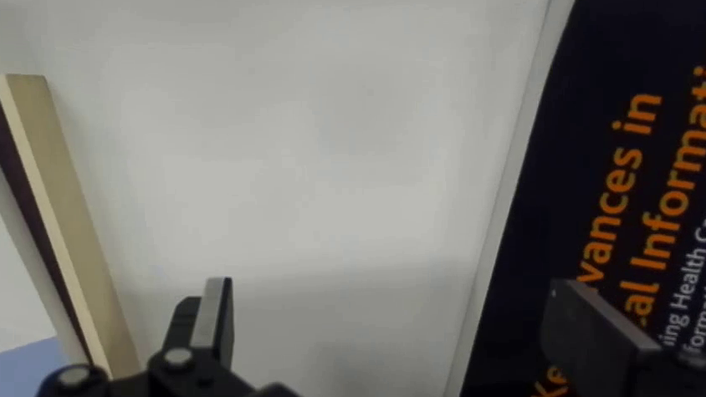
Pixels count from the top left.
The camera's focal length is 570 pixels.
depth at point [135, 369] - 19.7 centimeters
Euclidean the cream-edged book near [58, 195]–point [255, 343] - 8.5 centimeters
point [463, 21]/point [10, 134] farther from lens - Point [463, 21]
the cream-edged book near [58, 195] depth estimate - 17.2 centimeters
